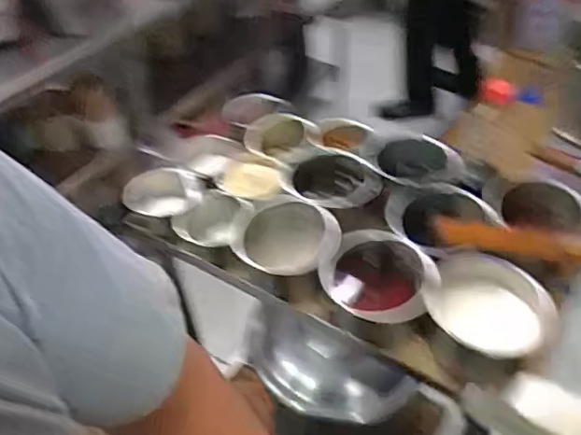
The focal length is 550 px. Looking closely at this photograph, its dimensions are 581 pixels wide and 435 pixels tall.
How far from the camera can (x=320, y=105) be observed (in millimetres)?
2522

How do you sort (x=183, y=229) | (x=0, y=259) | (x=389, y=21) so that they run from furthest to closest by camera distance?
(x=389, y=21)
(x=183, y=229)
(x=0, y=259)

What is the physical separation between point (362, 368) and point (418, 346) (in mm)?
318

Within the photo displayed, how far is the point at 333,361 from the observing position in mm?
1058

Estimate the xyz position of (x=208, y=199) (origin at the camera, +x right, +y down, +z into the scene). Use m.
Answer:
(-0.149, -0.033, 0.994)

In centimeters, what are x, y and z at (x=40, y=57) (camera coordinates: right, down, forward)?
(-62.2, -39.9, 135.8)

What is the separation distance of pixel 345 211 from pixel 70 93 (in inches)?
35.78

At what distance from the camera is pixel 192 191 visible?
1.01 m

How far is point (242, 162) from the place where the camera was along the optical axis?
3.292 feet

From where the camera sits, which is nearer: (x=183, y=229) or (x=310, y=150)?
(x=183, y=229)

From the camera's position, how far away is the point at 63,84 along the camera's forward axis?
1445 millimetres

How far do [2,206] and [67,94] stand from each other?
4.327ft

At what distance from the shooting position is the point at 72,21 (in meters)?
1.65

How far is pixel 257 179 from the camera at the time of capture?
0.95m

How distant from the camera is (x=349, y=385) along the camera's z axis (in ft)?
3.43

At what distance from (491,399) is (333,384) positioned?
0.50m

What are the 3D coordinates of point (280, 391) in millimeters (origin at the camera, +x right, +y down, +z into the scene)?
(-19, 340, 1066)

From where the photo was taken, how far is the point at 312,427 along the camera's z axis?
1.27 meters

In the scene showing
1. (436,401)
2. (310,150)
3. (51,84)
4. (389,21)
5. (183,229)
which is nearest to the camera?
(183,229)

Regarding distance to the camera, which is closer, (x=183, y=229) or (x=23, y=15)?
(x=183, y=229)

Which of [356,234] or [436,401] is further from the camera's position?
[436,401]

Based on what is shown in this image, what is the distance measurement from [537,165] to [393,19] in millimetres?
1456

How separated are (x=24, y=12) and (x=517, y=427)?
1.39 metres
